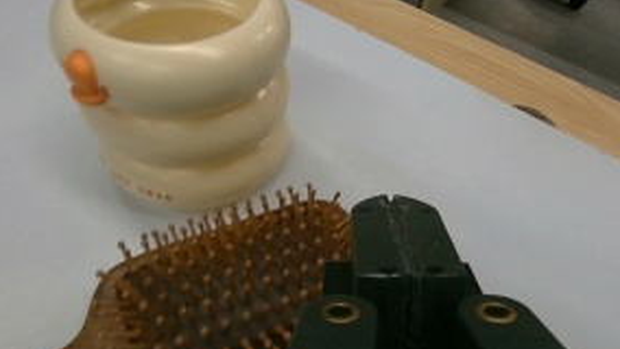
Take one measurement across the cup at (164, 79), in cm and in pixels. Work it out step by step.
Actual span ≈ 9.6 cm
Edges: (68, 79), (289, 79)
Span in pixels = 289 - 68 = 221 px
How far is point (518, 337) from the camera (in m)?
0.065
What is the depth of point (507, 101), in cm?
37.4
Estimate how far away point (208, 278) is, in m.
0.188
